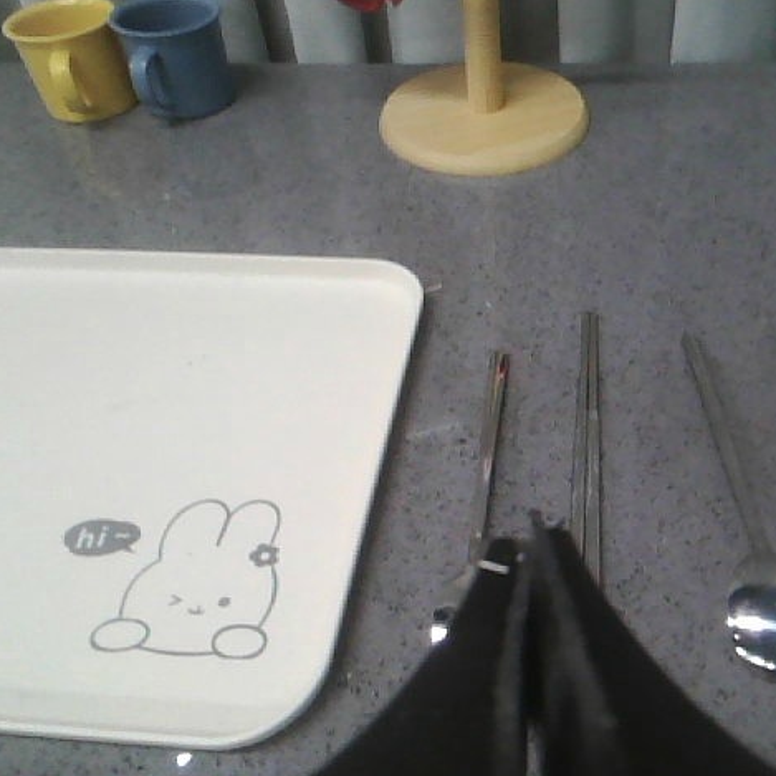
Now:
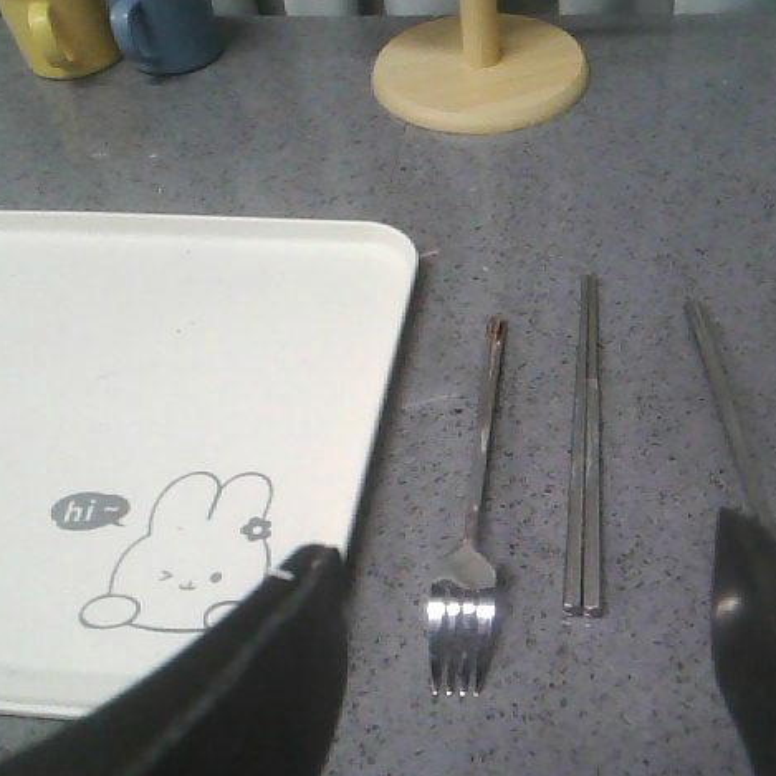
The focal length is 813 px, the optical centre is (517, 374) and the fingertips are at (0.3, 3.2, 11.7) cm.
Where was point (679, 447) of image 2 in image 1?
[677, 476]
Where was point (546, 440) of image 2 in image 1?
[548, 470]
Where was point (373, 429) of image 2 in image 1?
[379, 459]
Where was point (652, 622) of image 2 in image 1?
[651, 647]
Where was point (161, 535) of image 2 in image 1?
[171, 561]
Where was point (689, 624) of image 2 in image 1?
[687, 648]
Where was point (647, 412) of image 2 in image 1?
[646, 443]
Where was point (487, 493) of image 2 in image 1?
[490, 520]
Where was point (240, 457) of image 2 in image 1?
[249, 485]
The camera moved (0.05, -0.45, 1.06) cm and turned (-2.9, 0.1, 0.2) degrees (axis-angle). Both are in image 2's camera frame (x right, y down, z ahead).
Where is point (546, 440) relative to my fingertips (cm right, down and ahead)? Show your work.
Same point in image 1: (548, 470)
Lens distortion: small
Without the rotation = (548, 470) rotated by (2.9, -0.1, -0.2) degrees = (547, 428)
Disparity in y = 428 - 440 = -12 px
Pixels from centre = 428 - 374 = 54 px
Depth = (focal length * move down - pixels from centre * move ahead) / disparity = (813 * (-0.45) - 54 * 1.06) / (-12) = (-365.85 - 57.24) / (-12) = -423.09 / (-12) = 35.3 cm
Right of the camera = (x - centre x) * depth / focal length = (546 - 517) * 35.3 / 813 = 1.3 cm
Down from the camera = (y - centre y) * depth / focal length = (440 - 374) * 35.3 / 813 = 2.9 cm
From the fingertips = (right, down, depth) - fingertips = (1.3, 2.9, 35.3) - (0.3, 3.2, 11.7) = (1.0, -0.3, 23.6) cm
Between the fingers? no
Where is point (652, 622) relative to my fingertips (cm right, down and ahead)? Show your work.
Same point in image 1: (651, 647)
Lens distortion: small
Without the rotation = (651, 647) rotated by (2.9, -0.1, -0.2) degrees = (648, 601)
Disparity in y = 601 - 622 = -21 px
Pixels from centre = 601 - 374 = 227 px
Depth = (focal length * move down - pixels from centre * move ahead) / disparity = (813 * (-0.45) - 227 * 1.06) / (-21) = (-365.85 - 240.62) / (-21) = -606.47 / (-21) = 28.9 cm
Right of the camera = (x - centre x) * depth / focal length = (652 - 517) * 28.9 / 813 = 4.8 cm
Down from the camera = (y - centre y) * depth / focal length = (622 - 374) * 28.9 / 813 = 8.8 cm
From the fingertips = (right, down, depth) - fingertips = (4.8, 8.8, 28.9) - (0.3, 3.2, 11.7) = (4.5, 5.6, 17.2) cm
Between the fingers? no
